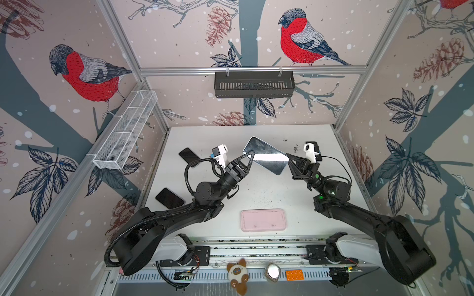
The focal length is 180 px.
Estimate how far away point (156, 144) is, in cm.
119.3
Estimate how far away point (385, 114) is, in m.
0.82
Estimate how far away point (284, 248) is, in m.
0.78
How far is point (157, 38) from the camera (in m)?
0.88
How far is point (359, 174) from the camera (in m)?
1.06
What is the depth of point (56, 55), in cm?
56.5
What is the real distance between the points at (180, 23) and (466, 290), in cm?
142.2
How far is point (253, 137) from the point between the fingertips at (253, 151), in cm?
4.8
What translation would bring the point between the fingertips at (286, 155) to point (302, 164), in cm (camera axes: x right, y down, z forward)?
5.5, 3.3, 0.1
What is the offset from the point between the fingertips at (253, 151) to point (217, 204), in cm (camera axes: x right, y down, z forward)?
-12.2, 17.8, 0.0
